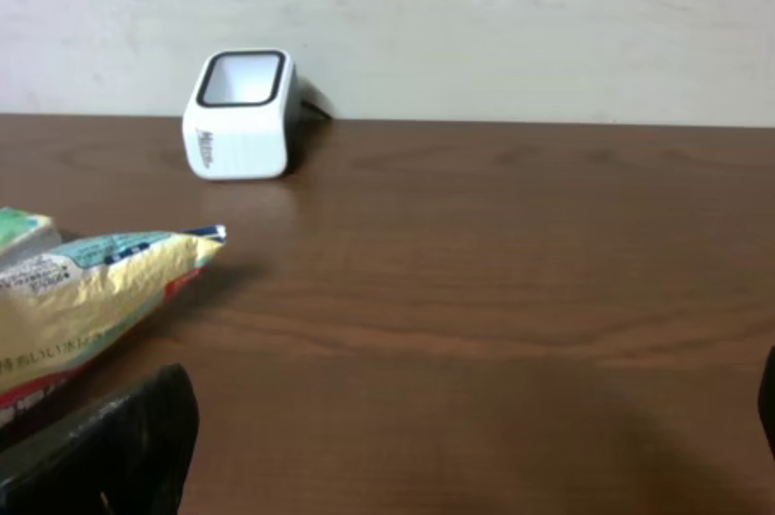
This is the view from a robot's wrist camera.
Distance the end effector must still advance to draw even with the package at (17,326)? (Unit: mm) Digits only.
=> 130
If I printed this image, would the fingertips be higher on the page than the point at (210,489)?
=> yes
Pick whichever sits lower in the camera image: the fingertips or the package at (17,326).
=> the fingertips
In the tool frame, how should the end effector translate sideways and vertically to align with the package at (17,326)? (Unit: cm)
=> left: 20.4 / down: 8.2
